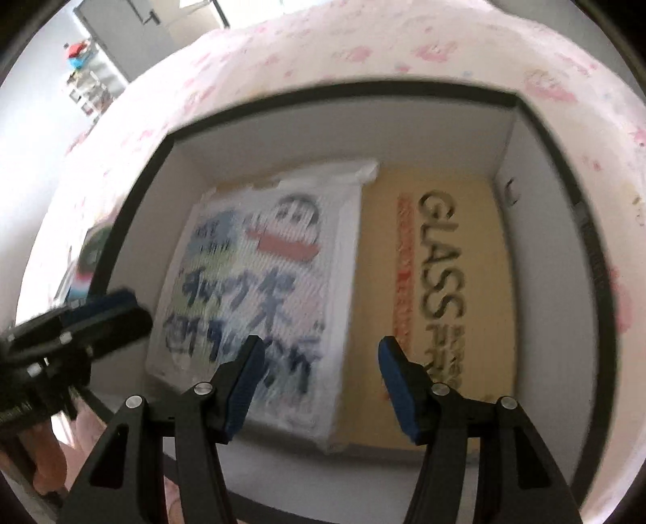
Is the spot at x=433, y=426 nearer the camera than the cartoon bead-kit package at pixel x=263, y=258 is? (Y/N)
Y

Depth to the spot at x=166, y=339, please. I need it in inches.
6.7 in

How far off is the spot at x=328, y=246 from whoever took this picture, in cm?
15.8 cm

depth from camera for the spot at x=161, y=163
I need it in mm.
183 mm

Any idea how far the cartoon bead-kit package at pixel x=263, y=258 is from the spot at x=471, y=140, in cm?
18.0 cm

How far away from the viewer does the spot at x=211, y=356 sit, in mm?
153 mm

